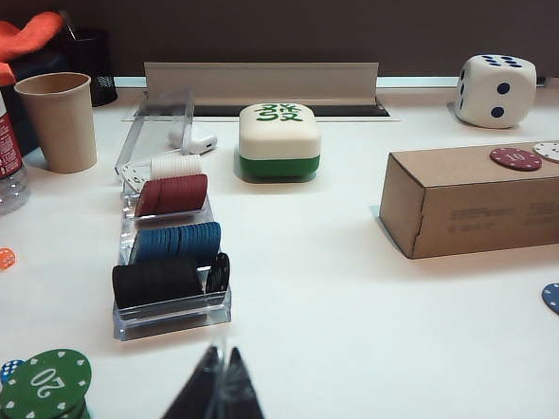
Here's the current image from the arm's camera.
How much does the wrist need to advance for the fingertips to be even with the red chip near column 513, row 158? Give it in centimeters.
Approx. 26.0 centimeters.
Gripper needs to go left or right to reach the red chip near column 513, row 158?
Right.
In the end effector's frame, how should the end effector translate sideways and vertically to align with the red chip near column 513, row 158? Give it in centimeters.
21.1 centimeters right, 6.8 centimeters down.
